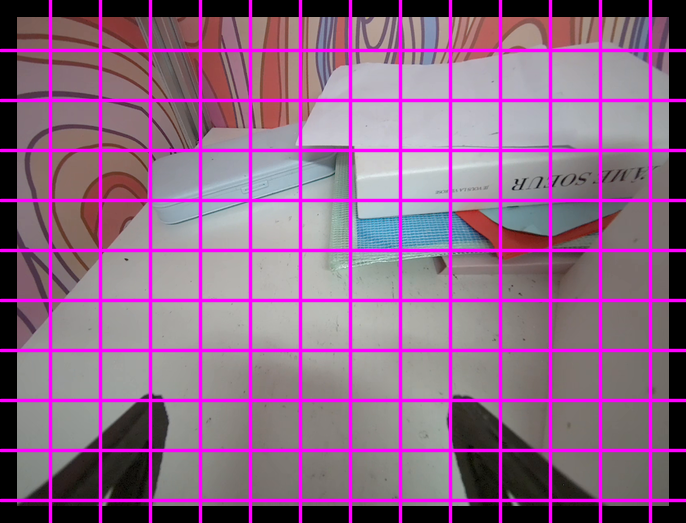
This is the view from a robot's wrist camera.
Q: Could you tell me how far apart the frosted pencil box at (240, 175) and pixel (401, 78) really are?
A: 0.188 meters
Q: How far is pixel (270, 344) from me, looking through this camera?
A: 0.189 meters
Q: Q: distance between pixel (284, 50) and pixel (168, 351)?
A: 0.370 meters
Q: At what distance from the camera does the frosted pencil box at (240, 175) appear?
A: 0.265 meters
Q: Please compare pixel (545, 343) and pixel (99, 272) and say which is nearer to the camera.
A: Pixel (545, 343)
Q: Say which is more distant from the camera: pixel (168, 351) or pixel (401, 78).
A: Pixel (401, 78)
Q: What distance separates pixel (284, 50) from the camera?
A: 0.356 meters
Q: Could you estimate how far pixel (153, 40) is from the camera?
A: 0.321 meters
